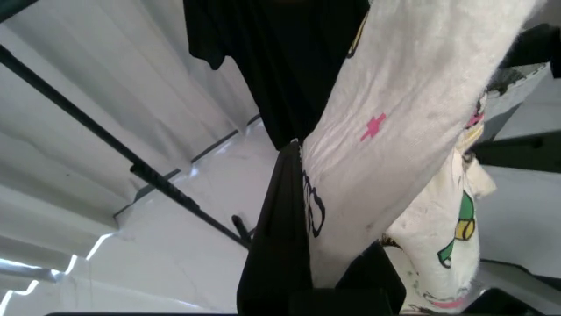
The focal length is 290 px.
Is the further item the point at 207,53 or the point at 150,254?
the point at 150,254

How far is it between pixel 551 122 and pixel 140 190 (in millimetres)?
2039

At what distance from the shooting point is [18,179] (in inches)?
47.64

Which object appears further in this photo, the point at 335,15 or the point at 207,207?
the point at 207,207

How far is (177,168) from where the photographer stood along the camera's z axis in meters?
1.620

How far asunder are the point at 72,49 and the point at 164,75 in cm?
36.8

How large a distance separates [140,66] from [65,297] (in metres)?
1.260

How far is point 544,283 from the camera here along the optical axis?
715 mm

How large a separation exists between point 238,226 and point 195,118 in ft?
2.138

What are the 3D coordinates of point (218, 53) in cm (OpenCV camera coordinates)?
(-16.0, -28.6, 75.3)

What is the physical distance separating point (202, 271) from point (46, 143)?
2.983 feet

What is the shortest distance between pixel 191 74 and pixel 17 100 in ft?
2.252

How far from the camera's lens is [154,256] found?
1.437m

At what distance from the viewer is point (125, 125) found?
1.334 metres

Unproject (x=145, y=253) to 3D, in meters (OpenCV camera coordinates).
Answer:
(-0.696, 0.484, 1.469)

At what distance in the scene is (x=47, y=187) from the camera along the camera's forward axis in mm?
1320

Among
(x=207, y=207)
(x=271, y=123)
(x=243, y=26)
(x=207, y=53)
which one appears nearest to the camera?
(x=243, y=26)

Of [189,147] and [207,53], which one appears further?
[189,147]

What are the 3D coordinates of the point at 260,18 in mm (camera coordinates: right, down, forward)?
(-39, -310, 619)

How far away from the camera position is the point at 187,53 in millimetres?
1311

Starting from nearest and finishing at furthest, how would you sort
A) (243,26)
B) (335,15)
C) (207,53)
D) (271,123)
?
1. (335,15)
2. (243,26)
3. (207,53)
4. (271,123)

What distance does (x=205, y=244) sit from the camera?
1384 mm

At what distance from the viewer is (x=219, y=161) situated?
165.0 centimetres
